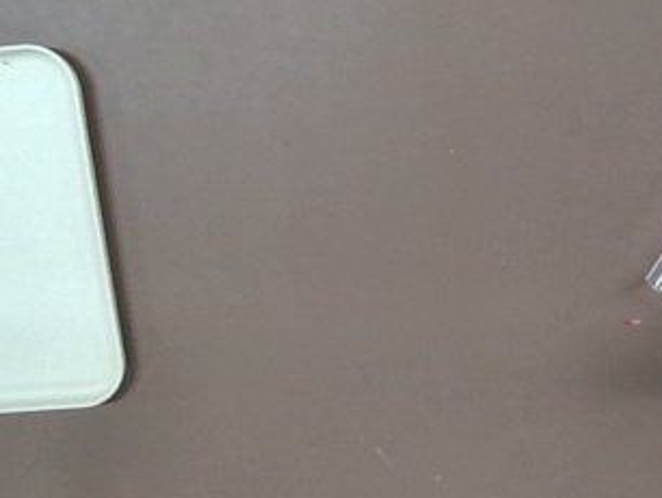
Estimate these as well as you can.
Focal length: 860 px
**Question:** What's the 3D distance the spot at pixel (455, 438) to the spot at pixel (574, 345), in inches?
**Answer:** 4.4 inches

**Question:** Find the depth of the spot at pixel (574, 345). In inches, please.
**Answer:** 23.2 inches

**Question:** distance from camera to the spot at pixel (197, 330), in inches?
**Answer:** 25.4 inches

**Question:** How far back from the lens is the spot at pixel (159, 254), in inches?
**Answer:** 25.2 inches

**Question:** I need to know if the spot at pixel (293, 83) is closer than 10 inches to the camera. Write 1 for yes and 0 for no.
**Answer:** 0

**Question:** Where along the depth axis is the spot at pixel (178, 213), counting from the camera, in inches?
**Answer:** 24.8 inches

